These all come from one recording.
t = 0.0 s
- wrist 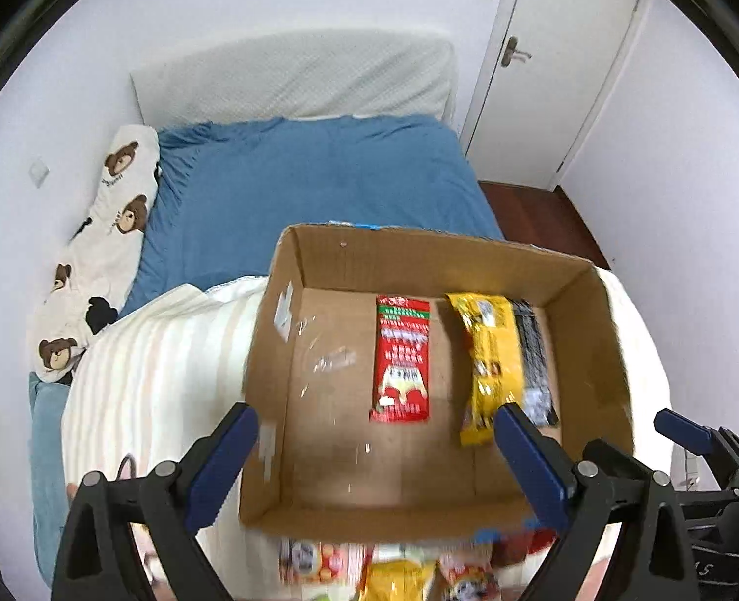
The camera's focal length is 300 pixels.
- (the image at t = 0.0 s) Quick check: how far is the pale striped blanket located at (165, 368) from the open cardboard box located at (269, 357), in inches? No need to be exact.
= 6
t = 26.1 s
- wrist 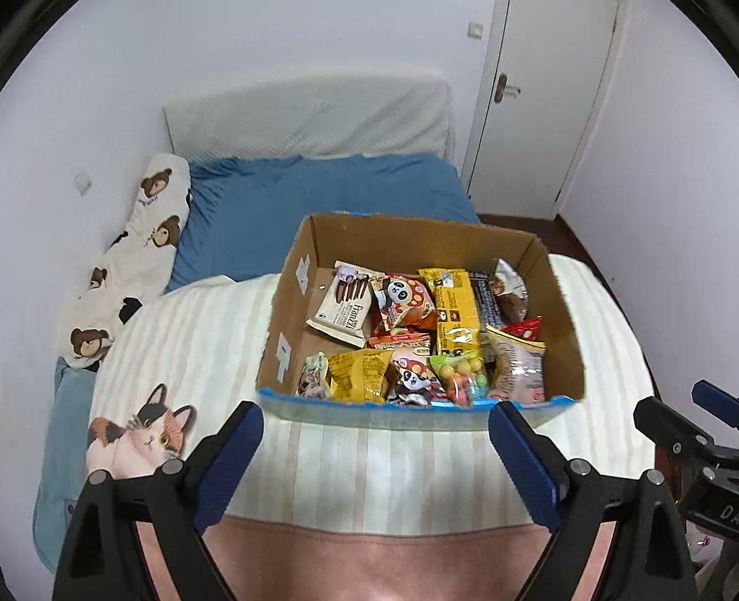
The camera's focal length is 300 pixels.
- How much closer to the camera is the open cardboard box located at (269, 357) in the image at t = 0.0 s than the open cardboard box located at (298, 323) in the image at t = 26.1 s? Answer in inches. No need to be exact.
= 6
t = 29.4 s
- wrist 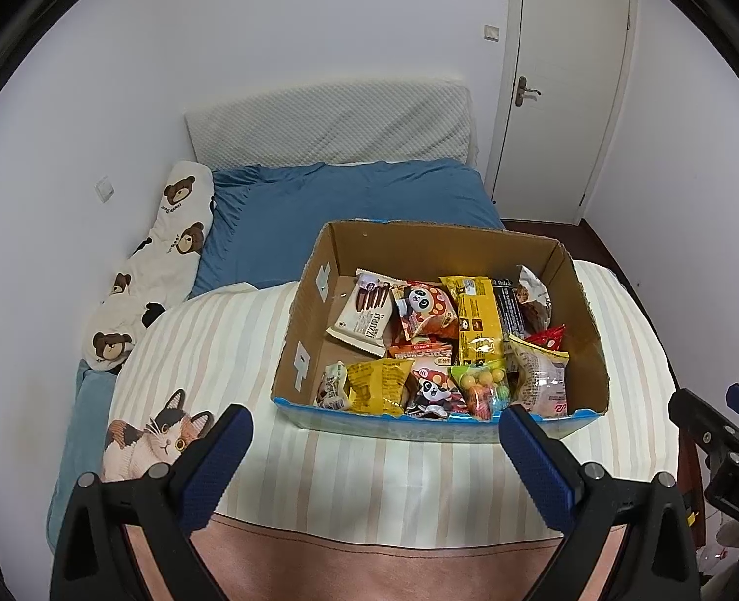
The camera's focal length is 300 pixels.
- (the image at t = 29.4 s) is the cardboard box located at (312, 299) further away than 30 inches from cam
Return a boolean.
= False
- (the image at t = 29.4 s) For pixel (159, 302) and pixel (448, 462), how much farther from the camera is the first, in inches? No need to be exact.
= 21
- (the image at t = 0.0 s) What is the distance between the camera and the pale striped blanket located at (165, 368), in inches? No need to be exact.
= 10
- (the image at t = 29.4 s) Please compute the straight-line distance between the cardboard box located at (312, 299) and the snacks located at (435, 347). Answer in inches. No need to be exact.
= 6
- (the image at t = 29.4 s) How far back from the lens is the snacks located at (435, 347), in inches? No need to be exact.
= 14
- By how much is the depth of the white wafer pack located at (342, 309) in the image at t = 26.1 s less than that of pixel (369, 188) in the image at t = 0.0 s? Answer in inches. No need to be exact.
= 22
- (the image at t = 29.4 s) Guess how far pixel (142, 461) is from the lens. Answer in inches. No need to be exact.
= 11
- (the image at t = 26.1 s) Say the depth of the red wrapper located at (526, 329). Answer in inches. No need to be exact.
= 14
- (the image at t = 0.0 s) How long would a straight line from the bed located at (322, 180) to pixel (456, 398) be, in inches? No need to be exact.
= 35
